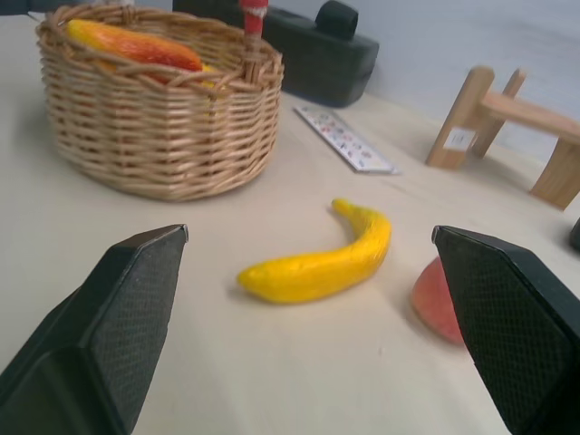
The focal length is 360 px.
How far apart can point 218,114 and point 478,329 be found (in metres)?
0.219

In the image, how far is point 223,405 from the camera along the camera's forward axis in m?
0.168

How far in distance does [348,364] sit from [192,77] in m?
0.202

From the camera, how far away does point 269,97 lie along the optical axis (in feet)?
0.927

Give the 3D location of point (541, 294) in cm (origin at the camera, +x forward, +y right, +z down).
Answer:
(6.2, 4.5, 1.4)

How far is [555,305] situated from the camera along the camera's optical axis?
6.0 centimetres

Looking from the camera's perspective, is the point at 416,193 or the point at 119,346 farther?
the point at 416,193

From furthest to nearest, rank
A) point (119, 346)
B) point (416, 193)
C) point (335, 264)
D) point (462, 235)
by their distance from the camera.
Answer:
1. point (416, 193)
2. point (335, 264)
3. point (462, 235)
4. point (119, 346)

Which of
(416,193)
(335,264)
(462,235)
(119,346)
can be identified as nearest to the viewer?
(119,346)

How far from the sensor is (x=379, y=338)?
22.3 centimetres

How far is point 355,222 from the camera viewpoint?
0.995 feet

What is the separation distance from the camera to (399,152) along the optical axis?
511mm

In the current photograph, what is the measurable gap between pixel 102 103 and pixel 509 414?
26.5 centimetres

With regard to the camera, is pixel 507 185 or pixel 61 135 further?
pixel 507 185

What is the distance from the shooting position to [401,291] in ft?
0.867

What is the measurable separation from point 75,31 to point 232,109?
0.131 meters

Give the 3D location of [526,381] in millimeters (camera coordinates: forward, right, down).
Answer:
(64, 44, 30)

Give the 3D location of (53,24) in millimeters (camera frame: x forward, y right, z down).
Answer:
(243, -160, -133)

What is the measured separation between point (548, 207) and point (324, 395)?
1.469 ft

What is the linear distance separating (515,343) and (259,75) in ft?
0.785

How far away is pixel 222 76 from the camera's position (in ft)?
0.800

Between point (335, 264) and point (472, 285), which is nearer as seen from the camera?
point (472, 285)

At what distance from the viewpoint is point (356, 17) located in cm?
60.2
